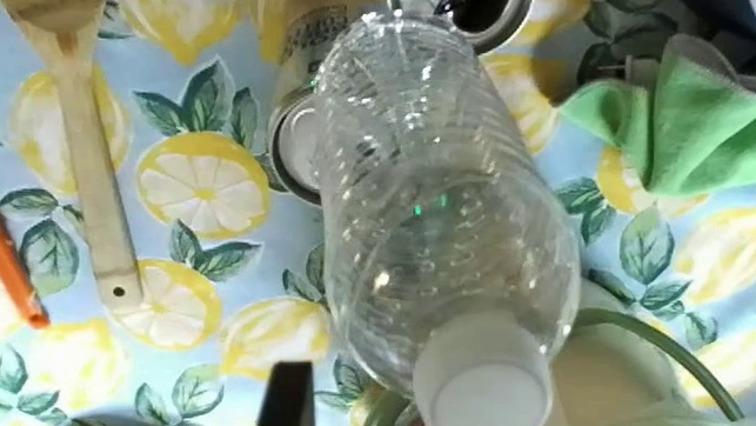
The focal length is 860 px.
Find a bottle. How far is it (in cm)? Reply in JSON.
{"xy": [454, 253], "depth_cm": 20.3}
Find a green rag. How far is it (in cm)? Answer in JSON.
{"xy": [709, 135], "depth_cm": 47.4}
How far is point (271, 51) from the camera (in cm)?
48.6
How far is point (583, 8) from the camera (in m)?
0.481
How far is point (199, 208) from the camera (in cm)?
54.2
